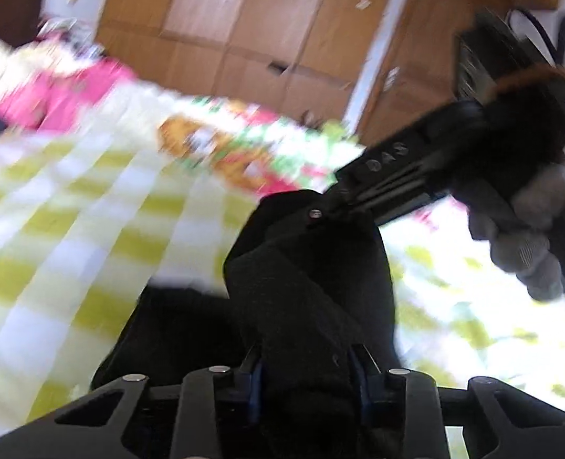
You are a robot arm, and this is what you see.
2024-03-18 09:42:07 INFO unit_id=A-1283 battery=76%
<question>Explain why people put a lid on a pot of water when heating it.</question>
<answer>A lid traps heat and steam, so the water boils faster and uses less energy.</answer>
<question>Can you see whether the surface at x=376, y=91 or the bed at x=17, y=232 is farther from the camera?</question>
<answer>I think the surface at x=376, y=91.</answer>
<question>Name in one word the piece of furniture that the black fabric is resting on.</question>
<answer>Bed</answer>
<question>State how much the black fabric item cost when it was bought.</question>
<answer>The photo doesn't show what the black fabric item cost, so I can't tell.</answer>
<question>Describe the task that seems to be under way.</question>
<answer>A gripper seems to be picking up or handling a piece of black fabric.</answer>
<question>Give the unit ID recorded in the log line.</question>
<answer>A-1283</answer>
